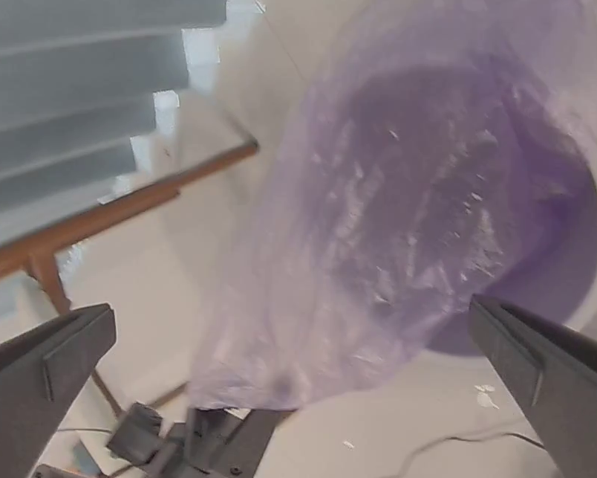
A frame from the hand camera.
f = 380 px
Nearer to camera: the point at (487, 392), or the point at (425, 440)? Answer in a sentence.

The point at (487, 392) is the nearer one.

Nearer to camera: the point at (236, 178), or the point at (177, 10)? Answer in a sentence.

The point at (177, 10) is the nearer one.

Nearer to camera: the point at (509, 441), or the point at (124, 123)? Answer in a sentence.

The point at (509, 441) is the nearer one.

